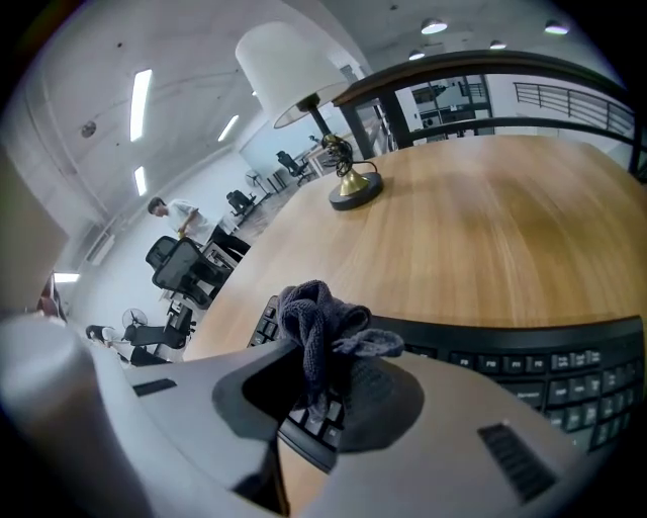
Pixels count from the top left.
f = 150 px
(1) Which of pixel column 358, row 217 and the cloth near column 315, row 308 is the camera farther from?
Solution: pixel column 358, row 217
(2) Depth to pixel column 334, row 237, please. (Unit: millimetres) Roughly is fine. Number only.
Solution: 269
(3) So is pixel column 299, row 174 further from the camera than 8000 millimeters, would you say?
Solution: no
